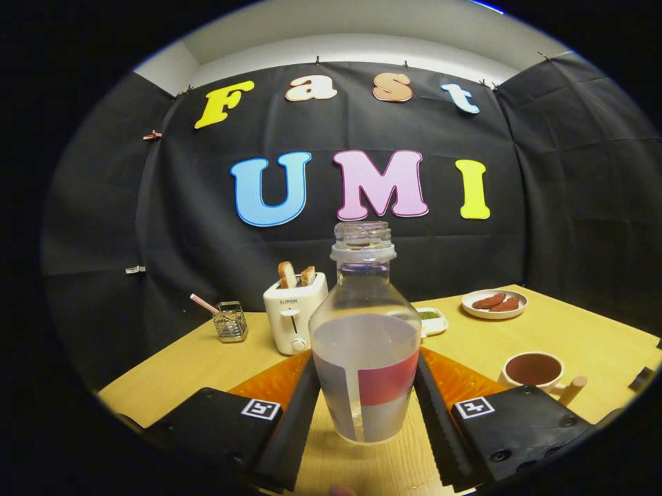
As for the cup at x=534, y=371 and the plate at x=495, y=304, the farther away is the plate.
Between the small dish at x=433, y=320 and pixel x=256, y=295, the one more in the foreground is the small dish at x=433, y=320.
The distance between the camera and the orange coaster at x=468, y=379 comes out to 3 inches.
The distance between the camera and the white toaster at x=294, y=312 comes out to 16 inches.
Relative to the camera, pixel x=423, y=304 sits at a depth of 25 inches.
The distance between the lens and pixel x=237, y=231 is 29 inches.
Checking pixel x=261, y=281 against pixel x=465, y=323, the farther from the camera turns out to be pixel x=261, y=281.
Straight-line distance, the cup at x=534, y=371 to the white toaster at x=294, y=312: 16 inches.
